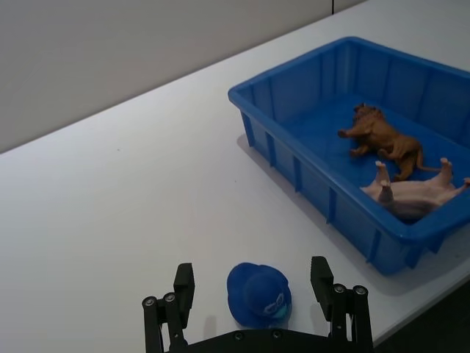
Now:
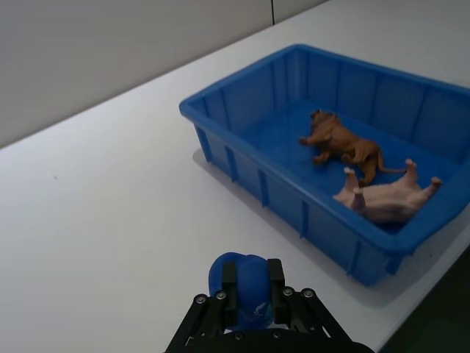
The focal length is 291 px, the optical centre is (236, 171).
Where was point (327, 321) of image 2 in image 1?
on the gripper
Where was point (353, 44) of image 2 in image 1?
[415, 36]
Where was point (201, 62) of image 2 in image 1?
[255, 50]
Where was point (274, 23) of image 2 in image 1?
[333, 12]
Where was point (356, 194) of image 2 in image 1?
[384, 187]
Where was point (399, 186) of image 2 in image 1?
[432, 184]
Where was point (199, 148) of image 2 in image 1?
[243, 133]
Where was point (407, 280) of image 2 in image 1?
[427, 275]
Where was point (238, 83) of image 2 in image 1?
[285, 74]
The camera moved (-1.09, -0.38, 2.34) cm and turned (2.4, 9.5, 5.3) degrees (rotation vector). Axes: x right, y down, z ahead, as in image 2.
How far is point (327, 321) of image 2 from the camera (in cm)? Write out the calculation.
In image 1: it moves with the camera, so can't triangulate
Depth ≈ 13.7 cm
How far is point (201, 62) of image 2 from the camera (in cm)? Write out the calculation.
In image 1: (255, 50)
Lens distortion: small
Without the rotation = (255, 50) rotated by (-2.4, -9.5, -5.3) degrees = (196, 64)
Shift in x = 196 - 201 = -5 px, too small to triangulate
Depth ≈ 52.1 cm
